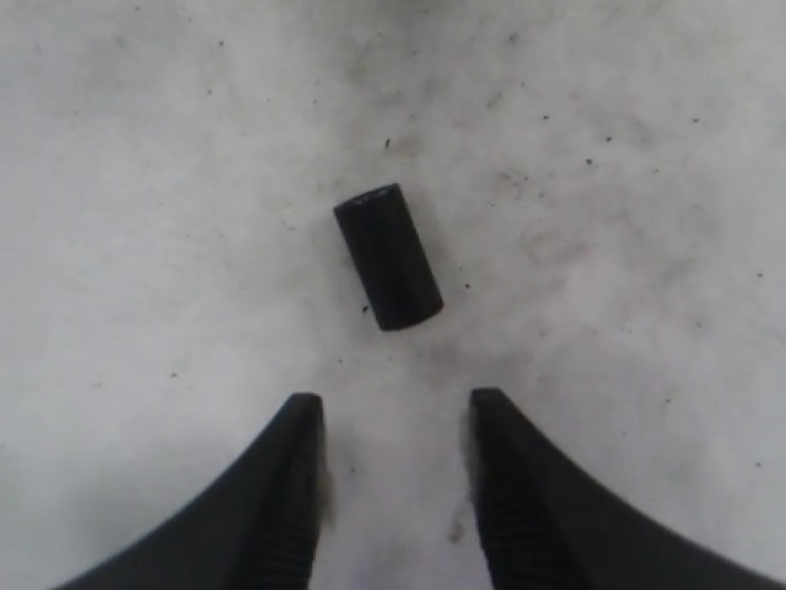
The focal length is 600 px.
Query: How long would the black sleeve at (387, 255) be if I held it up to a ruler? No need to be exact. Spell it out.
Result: Three centimetres
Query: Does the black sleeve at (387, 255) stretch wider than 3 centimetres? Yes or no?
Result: No
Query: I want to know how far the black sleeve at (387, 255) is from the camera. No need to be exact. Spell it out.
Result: Fifteen centimetres
